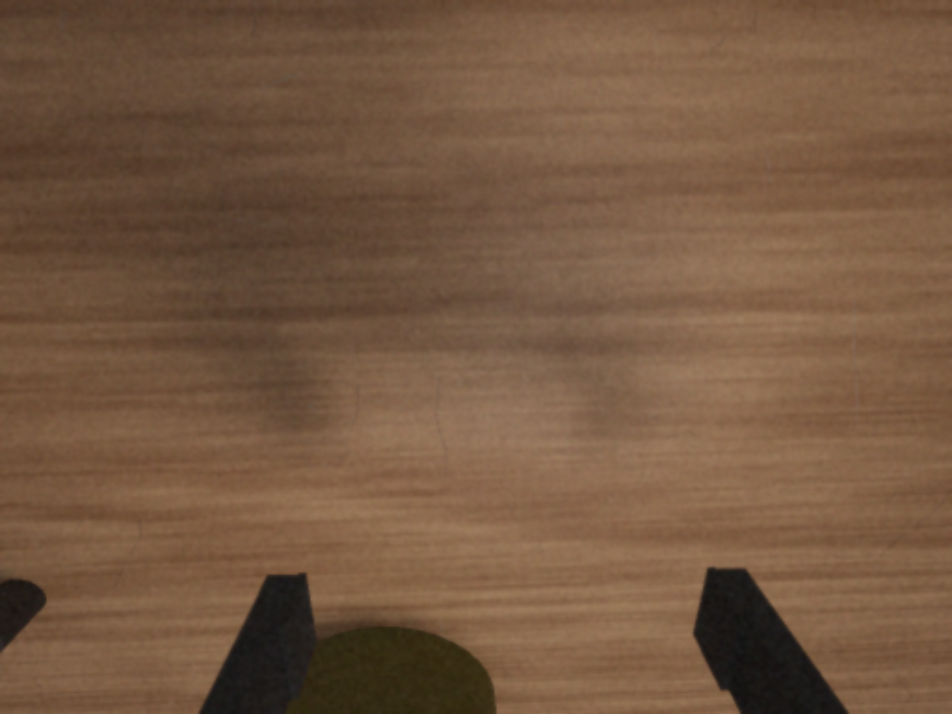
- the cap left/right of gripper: left
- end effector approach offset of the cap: 5 cm
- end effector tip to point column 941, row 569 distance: 22 cm
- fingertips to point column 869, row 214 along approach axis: 6 cm
